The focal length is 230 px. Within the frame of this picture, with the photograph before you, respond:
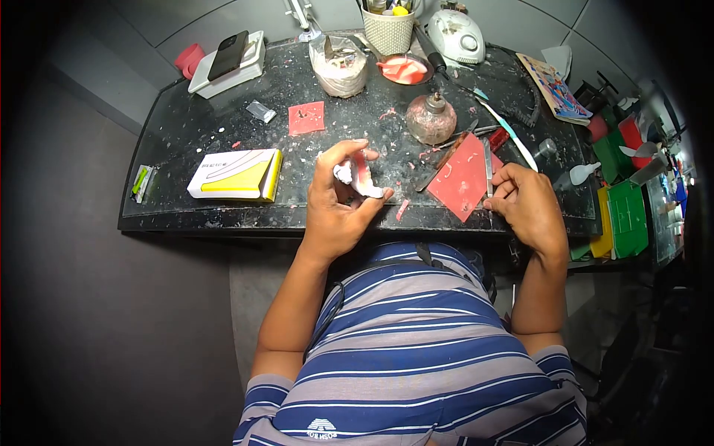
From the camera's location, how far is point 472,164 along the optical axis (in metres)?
0.30

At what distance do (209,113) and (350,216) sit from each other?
42.5 cm

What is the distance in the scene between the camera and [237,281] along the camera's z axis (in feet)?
3.59

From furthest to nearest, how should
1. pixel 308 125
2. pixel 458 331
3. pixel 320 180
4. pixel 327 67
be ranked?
pixel 308 125, pixel 327 67, pixel 458 331, pixel 320 180

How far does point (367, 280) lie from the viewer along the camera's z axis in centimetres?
33.9

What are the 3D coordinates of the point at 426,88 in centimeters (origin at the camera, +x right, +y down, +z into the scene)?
(13.5, -27.0, 34.1)

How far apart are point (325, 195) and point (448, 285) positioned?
0.672ft

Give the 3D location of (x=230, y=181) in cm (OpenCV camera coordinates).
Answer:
(-18.2, -7.9, 29.7)

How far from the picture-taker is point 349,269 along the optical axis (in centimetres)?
38.8

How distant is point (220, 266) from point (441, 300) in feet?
3.88

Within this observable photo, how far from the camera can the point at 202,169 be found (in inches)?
12.34

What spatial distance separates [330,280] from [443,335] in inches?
8.40

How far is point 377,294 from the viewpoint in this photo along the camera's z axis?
0.31m

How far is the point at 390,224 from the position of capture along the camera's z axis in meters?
0.32

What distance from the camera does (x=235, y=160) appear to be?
0.32 meters

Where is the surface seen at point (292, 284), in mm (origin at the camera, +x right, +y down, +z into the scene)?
(-87, 69, 313)

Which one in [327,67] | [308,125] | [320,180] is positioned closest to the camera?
[320,180]

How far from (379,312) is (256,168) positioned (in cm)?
26.6

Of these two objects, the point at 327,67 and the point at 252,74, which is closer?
the point at 327,67

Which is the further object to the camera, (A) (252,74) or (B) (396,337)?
(A) (252,74)

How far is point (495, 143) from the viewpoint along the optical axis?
0.996 feet

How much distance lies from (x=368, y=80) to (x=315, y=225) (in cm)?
29.7

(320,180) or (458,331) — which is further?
(458,331)
